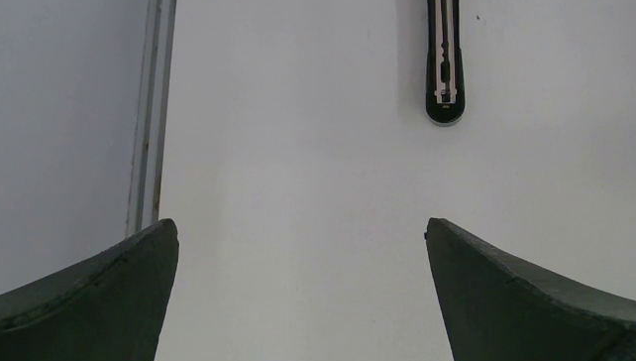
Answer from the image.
Q: Is point (130, 300) nearer to the point the photo was taken from than point (297, 284)? Write 1 for yes and 0 for no.
A: 1
Q: What's the distance to point (611, 130) from the camera position? Tell me briefly.
A: 304 mm.
Q: If I'm looking through this camera, how far away is point (507, 119)? Tell me briefly.
A: About 324 mm from the camera.
Q: Give the depth of point (27, 214) relative to the camera. Tell me briefly.
A: The camera is 328 mm from point (27, 214).
Q: What depth does the camera see point (201, 191) at? Tell me briefly.
A: I'd say 377 mm.
Q: Camera-to-point (205, 183) range? Tell me briefly.
A: 377 mm.
Q: How far is point (130, 300) away from point (27, 214)? Tell me briefly.
A: roughly 286 mm
